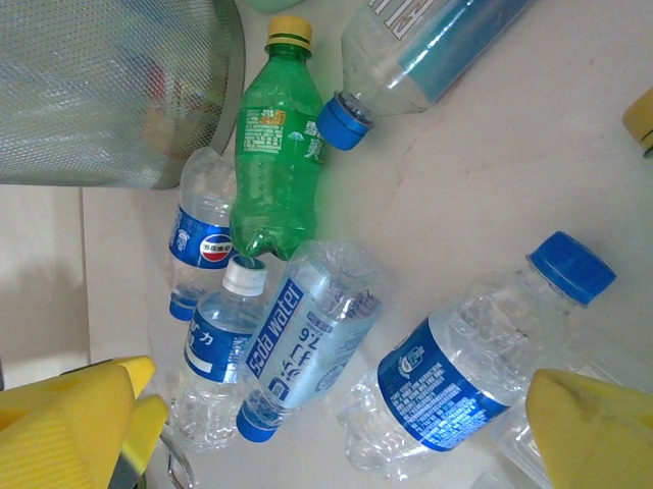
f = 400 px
**quick one: does the yellow cap at [289, 30] have to move left or right to line up with the gripper?**
right

**Need to move the gripper toward the green bottle at [280, 143] — which way sideways should it go?**
left

**Would going 0.1m forward leave the gripper's fingertips short of the green bottle at [280, 143]? Answer yes or no.**
yes

**Compared with the yellow cap at [289, 30], is the green bottle at [280, 143] down or up in the picture?**
down

**Along the gripper's pointing axis, does a displacement of 0.53m leave the fingertips short of the plane level with the yellow cap at [289, 30]? Answer yes or no.**
no

